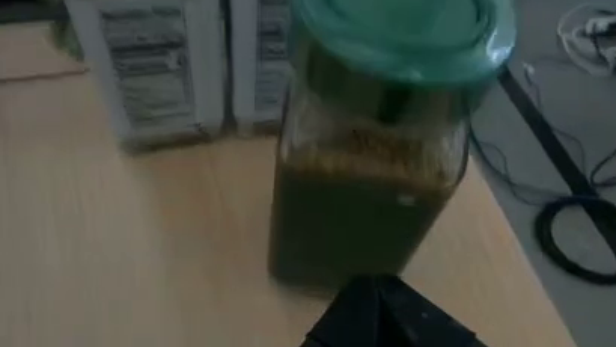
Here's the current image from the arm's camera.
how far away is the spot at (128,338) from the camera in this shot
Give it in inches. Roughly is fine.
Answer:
6 inches or so.
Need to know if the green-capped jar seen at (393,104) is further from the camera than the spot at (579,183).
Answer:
no
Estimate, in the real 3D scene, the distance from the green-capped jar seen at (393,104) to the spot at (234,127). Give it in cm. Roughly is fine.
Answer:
approx 12 centimeters
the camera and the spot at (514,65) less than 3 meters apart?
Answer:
yes
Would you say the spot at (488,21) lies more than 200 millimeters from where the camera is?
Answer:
no
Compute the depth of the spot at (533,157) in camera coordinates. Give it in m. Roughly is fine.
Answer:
Depth: 1.48 meters.
